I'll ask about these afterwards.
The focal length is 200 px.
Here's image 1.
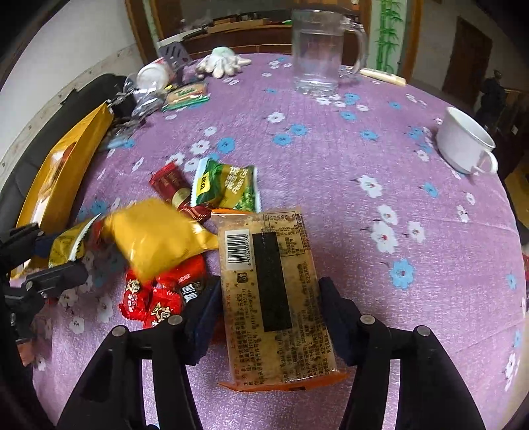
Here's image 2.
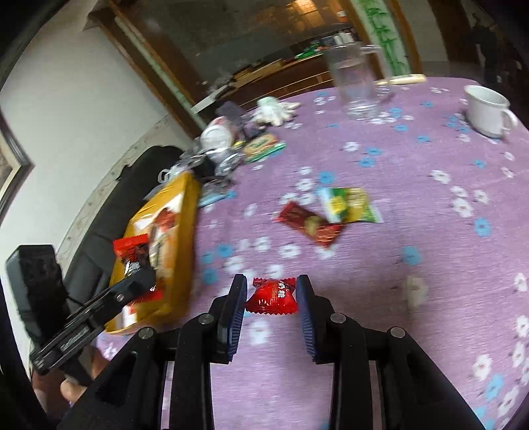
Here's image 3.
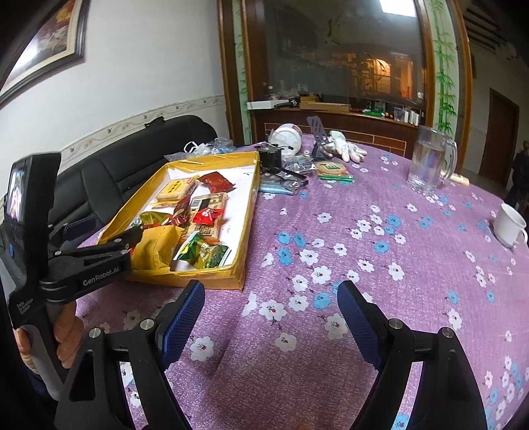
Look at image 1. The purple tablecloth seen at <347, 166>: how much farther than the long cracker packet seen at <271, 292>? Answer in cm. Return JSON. {"estimate_cm": 7.9}
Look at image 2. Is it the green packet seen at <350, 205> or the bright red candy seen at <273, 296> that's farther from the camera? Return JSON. {"estimate": "green packet"}
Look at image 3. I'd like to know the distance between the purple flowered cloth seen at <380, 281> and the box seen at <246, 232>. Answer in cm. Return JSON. {"estimate_cm": 16.6}
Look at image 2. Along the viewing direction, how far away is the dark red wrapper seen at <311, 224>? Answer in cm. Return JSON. {"estimate_cm": 21.5}
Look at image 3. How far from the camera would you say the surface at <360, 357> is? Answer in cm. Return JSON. {"estimate_cm": 13.8}
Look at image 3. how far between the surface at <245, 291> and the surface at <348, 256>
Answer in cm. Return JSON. {"estimate_cm": 12.8}
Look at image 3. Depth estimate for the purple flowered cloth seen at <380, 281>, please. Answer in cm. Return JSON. {"estimate_cm": 20.2}
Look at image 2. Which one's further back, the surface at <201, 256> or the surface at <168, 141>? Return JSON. {"estimate": "surface at <168, 141>"}
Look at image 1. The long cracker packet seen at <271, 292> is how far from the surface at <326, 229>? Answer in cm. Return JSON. {"estimate_cm": 7.0}
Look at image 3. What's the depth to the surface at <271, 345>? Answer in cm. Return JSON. {"estimate_cm": 14.4}
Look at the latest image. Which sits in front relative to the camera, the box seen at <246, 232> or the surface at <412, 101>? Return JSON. {"estimate": "box seen at <246, 232>"}
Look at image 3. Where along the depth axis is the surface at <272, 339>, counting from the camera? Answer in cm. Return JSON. {"estimate_cm": 14.9}
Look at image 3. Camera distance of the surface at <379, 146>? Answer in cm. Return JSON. {"estimate_cm": 99.1}
